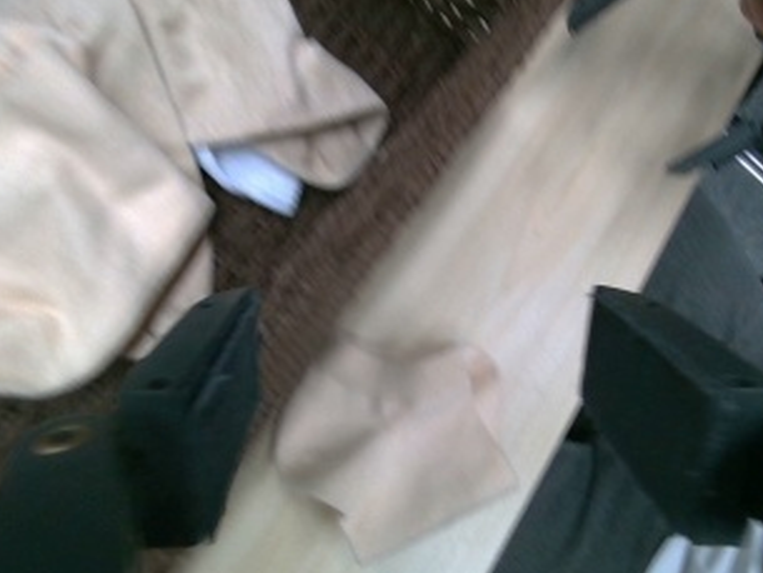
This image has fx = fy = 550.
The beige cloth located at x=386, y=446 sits 259 mm from the camera.
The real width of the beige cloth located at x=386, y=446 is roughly 115 mm.
